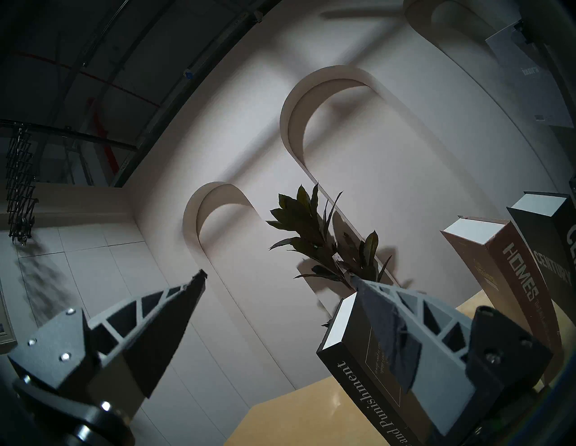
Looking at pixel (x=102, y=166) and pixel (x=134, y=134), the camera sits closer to pixel (x=102, y=166).
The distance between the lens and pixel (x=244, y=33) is 1.79 meters.
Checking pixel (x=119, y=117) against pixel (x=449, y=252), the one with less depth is pixel (x=449, y=252).
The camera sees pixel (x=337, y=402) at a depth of 0.52 meters.
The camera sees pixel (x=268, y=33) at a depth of 1.66 meters.
